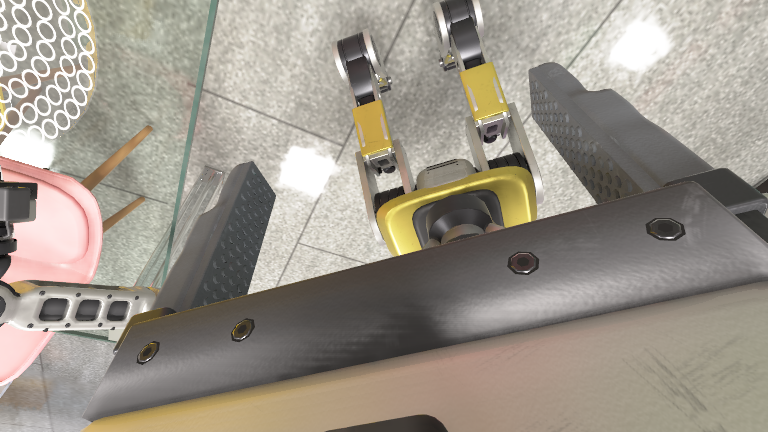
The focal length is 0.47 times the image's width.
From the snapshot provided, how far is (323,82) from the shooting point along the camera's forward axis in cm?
133.7

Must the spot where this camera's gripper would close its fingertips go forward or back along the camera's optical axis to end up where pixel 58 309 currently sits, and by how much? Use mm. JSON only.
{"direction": "forward", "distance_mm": 317}

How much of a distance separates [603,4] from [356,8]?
0.80 meters

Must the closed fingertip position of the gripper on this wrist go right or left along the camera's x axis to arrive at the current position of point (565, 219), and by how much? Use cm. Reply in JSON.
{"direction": "right", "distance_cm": 2.9}

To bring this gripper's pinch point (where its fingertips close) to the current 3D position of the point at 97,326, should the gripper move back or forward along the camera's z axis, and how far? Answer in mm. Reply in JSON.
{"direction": "forward", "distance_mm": 353}

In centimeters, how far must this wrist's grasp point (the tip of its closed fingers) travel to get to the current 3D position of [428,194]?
51.6

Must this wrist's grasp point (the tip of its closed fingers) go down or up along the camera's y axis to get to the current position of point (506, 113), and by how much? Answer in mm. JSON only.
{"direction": "up", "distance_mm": 169}

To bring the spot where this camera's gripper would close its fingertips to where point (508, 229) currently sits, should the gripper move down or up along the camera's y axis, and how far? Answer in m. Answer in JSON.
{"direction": "down", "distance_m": 0.033}

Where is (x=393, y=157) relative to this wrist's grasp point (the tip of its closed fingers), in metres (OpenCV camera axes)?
(0.018, -0.090, 0.621)

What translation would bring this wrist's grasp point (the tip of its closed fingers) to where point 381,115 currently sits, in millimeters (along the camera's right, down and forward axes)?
(-7, -181, 637)

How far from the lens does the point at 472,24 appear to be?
0.78 m

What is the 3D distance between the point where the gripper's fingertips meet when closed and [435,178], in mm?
549

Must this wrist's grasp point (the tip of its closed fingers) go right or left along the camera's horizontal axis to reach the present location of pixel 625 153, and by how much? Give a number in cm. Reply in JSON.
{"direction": "right", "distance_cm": 5.5}

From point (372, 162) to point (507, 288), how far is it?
0.76 m

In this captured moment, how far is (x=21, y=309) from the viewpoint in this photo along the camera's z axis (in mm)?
428

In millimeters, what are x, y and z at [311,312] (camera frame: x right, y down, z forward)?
(-13, 17, 66)

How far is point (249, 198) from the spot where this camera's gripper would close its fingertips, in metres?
0.06

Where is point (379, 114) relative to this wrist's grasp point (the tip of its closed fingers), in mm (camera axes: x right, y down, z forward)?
(-11, -184, 638)

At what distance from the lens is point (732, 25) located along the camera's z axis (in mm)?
1265

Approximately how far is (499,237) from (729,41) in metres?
1.82
